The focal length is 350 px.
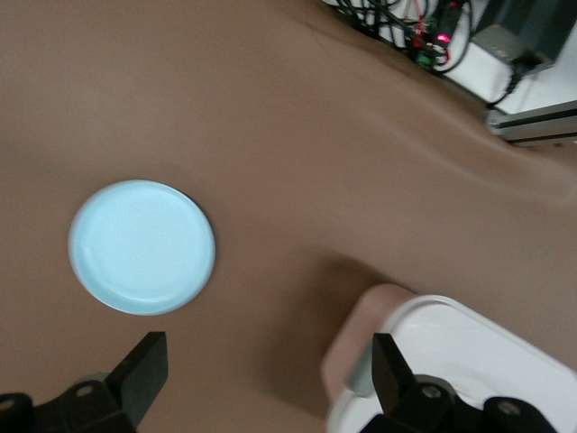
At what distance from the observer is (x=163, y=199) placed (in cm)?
48.1

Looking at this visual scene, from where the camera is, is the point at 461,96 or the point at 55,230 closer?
the point at 55,230

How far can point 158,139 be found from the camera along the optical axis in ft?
1.576

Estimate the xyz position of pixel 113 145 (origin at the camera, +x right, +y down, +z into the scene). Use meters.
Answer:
(-0.242, -0.101, 0.471)

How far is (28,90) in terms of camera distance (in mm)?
446

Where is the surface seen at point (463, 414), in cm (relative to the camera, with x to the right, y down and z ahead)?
(5.1, 5.7, 10.2)

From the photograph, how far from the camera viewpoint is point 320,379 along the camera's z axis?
566 mm

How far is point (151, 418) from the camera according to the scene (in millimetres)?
524

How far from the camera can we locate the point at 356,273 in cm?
55.4

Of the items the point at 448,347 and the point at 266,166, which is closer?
the point at 448,347

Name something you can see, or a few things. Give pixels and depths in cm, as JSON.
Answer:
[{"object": "blue plate", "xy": [141, 245], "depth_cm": 48.6}]

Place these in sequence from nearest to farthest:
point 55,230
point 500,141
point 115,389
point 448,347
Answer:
point 115,389
point 448,347
point 55,230
point 500,141

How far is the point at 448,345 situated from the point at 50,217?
538mm

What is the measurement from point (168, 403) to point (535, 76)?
77.2 cm

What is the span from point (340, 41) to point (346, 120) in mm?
112

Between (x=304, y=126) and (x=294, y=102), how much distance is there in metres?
0.037

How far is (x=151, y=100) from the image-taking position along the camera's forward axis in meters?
0.473

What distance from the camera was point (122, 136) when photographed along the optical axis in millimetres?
472
